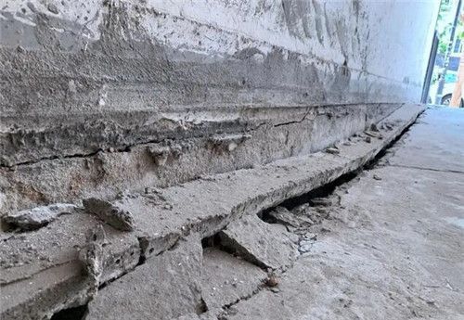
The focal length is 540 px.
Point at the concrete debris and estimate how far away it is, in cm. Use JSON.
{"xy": [155, 288], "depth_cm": 90.2}
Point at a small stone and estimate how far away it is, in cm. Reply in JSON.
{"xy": [38, 216], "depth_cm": 92.3}
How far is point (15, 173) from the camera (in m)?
0.91
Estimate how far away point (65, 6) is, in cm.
93.1
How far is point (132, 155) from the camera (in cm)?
107.0
